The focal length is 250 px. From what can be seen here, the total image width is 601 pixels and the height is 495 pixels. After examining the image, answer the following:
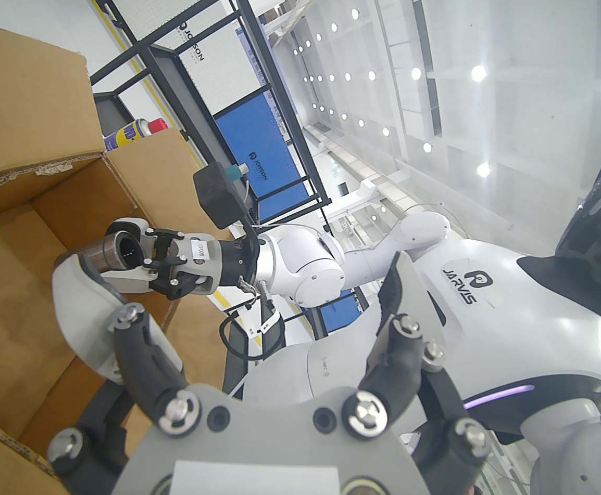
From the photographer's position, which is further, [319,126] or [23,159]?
[319,126]

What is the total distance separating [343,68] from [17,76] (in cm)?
793.8

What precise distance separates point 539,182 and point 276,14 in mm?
6540

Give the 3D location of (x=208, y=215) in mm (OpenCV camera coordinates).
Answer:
(-76, -27, 200)

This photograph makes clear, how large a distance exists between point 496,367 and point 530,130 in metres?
5.436

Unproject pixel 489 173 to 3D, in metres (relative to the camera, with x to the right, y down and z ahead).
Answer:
(3.554, -1.384, 4.870)

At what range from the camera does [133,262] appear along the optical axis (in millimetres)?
244

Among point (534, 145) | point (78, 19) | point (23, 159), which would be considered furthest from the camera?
point (534, 145)

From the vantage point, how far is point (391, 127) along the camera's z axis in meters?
6.275

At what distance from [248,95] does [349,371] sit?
2.776 meters

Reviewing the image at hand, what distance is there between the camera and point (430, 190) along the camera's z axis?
5.920 meters

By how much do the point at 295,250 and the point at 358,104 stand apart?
302.84 inches

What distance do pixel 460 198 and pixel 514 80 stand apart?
7.242 feet

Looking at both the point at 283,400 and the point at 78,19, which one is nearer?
the point at 283,400

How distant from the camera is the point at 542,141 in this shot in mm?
3955

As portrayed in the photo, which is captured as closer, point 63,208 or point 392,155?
point 63,208

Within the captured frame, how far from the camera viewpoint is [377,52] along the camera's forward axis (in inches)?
213.12

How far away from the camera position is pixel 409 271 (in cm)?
11.8

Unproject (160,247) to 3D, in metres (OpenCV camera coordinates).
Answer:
(-0.158, 0.000, 0.266)

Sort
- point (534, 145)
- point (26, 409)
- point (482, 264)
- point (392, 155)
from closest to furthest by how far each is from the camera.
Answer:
1. point (26, 409)
2. point (482, 264)
3. point (534, 145)
4. point (392, 155)

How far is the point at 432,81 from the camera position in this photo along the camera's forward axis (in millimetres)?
4934

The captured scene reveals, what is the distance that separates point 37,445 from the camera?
19.4 cm

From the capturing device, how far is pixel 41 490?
0.154 m
